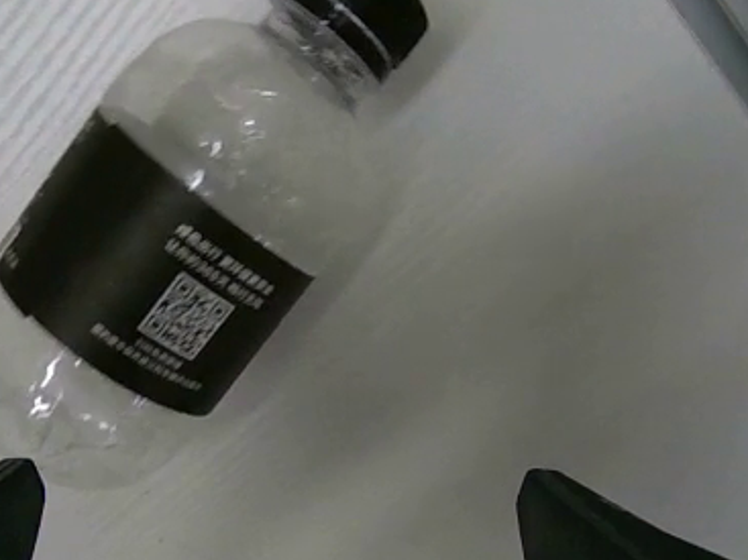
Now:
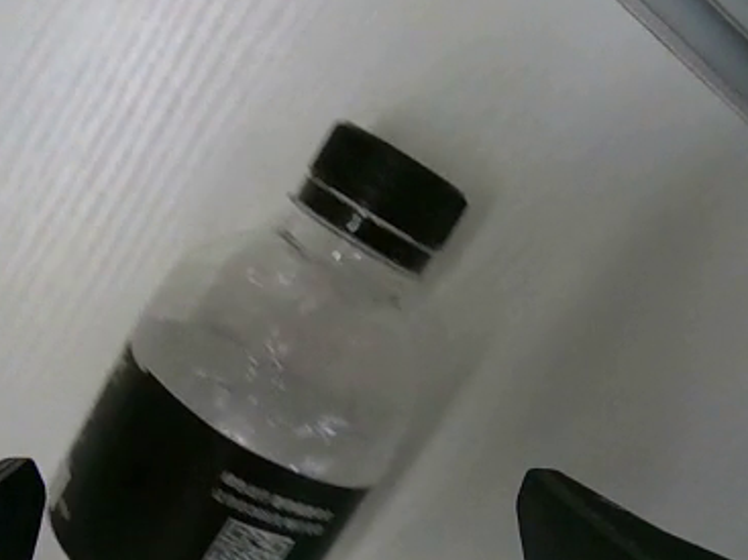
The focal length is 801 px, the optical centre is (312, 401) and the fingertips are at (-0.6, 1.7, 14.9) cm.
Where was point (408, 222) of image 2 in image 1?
[379, 24]
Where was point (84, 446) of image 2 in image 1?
[39, 201]
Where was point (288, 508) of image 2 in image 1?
[236, 272]
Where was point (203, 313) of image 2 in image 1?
[177, 77]
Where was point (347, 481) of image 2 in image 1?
[294, 262]
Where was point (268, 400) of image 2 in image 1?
[231, 163]
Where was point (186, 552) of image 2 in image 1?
[132, 301]
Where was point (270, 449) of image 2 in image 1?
[228, 209]
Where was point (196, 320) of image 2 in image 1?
[169, 83]
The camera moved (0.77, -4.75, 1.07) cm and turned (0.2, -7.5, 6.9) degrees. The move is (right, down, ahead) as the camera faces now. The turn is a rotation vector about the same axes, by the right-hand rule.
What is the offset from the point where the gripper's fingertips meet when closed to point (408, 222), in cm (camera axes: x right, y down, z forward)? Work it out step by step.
Same point in image 1: (379, 24)
Lens distortion: small
Without the rotation = (379, 24) rotated by (-0.2, 7.5, -6.9) degrees = (439, 10)
Parallax in y = 10 − 222 = -212 px
Pixels from centre = 10 − 401 = -391 px
Depth = (focal length × move down − pixels from centre × move ahead) / parallax = (801 × (-4.75) − (-391) × 1.07) / (-212) = (-3804.75 − (-418.37)) / (-212) = -3386.38 / (-212) = 16.0 cm
Right of the camera = (x − centre x) × depth / focal length = (408 − 312) × 16.0 / 801 = 1.9 cm
Down from the camera = (y − centre y) × depth / focal length = (222 − 401) × 16.0 / 801 = -3.6 cm
Offset = (right, down, depth) − fingertips = (1.9, -3.6, 16.0) − (-0.6, 1.7, 14.9) = (2.5, -5.3, 1.1) cm
If I closed now, would that point be between the fingertips? no
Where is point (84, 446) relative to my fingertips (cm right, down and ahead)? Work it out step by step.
Same point in image 1: (39, 201)
Lens distortion: small
Without the rotation = (39, 201) rotated by (-0.2, 7.5, -6.9) degrees = (131, 238)
Parallax in y = 238 − 446 = -208 px
Pixels from centre = 238 − 401 = -163 px
Depth = (focal length × move down − pixels from centre × move ahead) / parallax = (801 × (-4.75) − (-163) × 1.07) / (-208) = (-3804.75 − (-174.41)) / (-208) = -3630.34 / (-208) = 17.5 cm
Right of the camera = (x − centre x) × depth / focal length = (84 − 312) × 17.5 / 801 = -5.0 cm
Down from the camera = (y − centre y) × depth / focal length = (446 − 401) × 17.5 / 801 = 1.0 cm
Offset = (right, down, depth) − fingertips = (-5.0, 1.0, 17.5) − (-0.6, 1.7, 14.9) = (-4.4, -0.7, 2.6) cm
If I closed now, would that point be between the fingertips? no
